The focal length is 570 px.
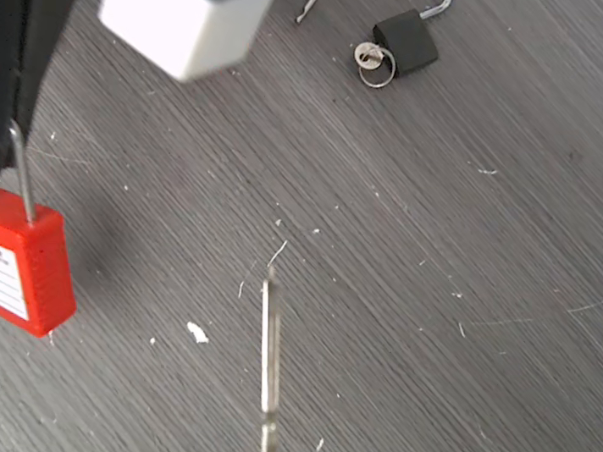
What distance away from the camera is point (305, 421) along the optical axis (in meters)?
0.294

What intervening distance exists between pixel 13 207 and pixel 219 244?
11.2cm

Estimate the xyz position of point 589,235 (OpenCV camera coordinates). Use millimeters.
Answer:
(172, 5, 356)

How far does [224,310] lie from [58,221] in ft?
0.347

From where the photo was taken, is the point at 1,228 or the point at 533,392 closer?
the point at 1,228

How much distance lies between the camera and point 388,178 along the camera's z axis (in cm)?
33.0

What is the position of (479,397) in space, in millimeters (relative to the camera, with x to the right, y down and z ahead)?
(95, 87, 320)

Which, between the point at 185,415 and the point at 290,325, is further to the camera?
the point at 290,325

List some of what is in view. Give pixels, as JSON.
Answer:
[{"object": "key", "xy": [268, 371]}, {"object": "shackle", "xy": [23, 173]}]

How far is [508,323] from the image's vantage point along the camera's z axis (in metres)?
0.332

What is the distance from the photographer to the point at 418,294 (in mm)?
322

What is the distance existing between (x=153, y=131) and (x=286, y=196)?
0.079 m

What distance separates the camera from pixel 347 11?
0.344 meters

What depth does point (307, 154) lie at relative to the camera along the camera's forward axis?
32.0 centimetres

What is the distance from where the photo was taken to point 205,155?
306 millimetres

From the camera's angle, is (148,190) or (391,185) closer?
(148,190)

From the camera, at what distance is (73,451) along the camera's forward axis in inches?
10.42

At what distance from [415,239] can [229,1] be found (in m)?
0.229
